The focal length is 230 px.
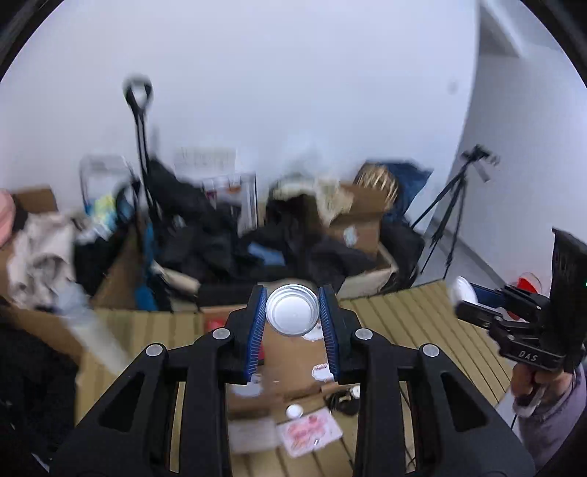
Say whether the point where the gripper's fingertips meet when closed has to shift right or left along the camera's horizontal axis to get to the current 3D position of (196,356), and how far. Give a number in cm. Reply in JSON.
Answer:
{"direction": "left", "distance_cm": 3.1}

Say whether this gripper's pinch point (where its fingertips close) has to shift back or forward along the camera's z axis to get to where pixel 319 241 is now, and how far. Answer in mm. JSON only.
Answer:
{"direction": "forward", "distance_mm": 452}

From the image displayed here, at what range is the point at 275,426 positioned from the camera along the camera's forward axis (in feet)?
0.965

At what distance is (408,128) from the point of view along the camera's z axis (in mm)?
963

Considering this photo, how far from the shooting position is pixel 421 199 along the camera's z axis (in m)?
1.229

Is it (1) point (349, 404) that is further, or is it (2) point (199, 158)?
(2) point (199, 158)

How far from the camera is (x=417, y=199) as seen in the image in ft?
3.990

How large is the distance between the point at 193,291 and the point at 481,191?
2600 millimetres

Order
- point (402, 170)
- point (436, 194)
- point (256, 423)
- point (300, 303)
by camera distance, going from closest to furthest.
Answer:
point (300, 303) < point (256, 423) < point (402, 170) < point (436, 194)

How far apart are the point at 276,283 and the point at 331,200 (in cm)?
42.2

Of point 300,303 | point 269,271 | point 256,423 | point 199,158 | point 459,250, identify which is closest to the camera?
point 300,303

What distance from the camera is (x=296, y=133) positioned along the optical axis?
0.854 metres

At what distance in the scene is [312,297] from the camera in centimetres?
13.1

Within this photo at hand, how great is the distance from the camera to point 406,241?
2.795 ft

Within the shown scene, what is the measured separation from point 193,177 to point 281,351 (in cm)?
72.5

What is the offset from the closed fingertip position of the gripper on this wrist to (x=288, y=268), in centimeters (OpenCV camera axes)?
(-0.9, 8.2, 62.2)

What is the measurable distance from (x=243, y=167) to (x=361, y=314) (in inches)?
27.31

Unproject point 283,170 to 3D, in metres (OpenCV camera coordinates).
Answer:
(-0.034, -0.265, 0.922)

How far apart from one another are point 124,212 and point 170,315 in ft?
1.261

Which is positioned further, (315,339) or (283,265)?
(283,265)

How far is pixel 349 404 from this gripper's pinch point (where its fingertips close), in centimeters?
36.3

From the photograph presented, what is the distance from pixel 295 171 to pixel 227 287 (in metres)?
0.577

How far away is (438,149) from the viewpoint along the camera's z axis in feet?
3.568

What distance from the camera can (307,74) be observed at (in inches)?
28.85

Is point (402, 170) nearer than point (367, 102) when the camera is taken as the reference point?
No

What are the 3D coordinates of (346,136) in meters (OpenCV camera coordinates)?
(0.243, -0.426, 0.910)

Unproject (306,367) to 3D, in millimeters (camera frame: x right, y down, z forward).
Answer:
(30, 278, 411)
